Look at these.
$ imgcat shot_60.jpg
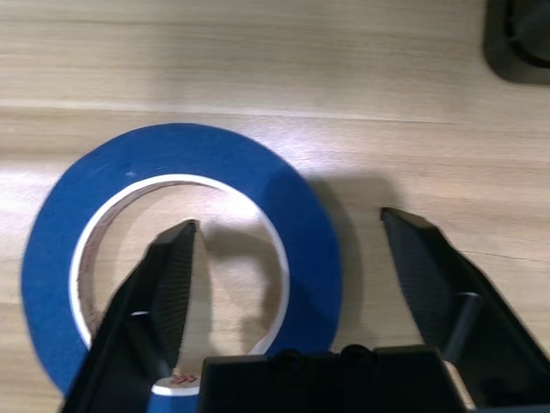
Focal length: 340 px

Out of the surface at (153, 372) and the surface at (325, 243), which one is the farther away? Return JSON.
{"result": "surface at (325, 243)"}
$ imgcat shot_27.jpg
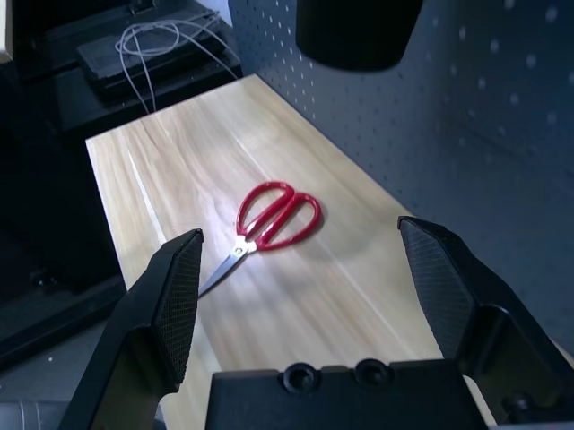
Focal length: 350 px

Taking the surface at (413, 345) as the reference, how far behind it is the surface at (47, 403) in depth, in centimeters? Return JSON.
{"result_cm": 9.4}
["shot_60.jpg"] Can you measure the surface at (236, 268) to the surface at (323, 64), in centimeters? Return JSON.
{"result_cm": 9.6}
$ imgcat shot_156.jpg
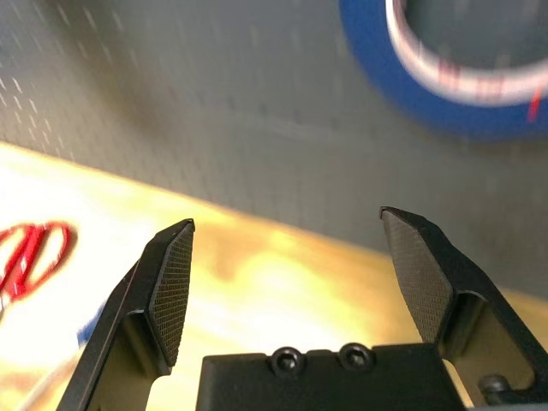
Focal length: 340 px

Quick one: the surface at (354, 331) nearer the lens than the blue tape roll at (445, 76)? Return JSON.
{"result": false}
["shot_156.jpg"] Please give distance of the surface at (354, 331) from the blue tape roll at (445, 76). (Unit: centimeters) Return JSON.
{"result_cm": 19.2}
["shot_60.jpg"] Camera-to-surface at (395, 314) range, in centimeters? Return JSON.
{"result_cm": 14.4}
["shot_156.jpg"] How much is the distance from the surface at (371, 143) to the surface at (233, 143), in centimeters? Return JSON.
{"result_cm": 10.0}
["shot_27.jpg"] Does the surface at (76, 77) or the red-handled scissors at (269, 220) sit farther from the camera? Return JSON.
{"result": "surface at (76, 77)"}
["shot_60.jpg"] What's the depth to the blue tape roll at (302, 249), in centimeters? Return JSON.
{"result_cm": 13.8}
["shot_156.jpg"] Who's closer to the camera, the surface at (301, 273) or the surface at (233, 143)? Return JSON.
{"result": "surface at (233, 143)"}
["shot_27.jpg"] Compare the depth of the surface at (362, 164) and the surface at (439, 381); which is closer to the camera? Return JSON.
{"result": "surface at (439, 381)"}
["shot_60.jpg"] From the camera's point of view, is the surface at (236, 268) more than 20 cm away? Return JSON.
{"result": false}
